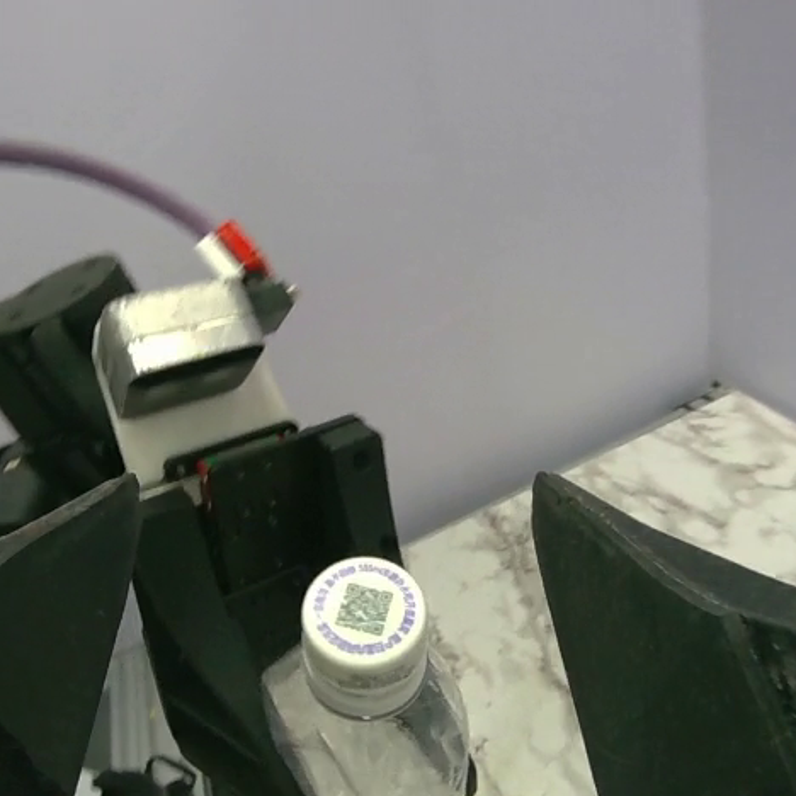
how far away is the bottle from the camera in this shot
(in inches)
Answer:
It's roughly 6.2 in from the lens.
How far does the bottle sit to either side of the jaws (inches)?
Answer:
Roughly 0.3 in right for the bottle.
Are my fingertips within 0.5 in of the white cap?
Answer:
No
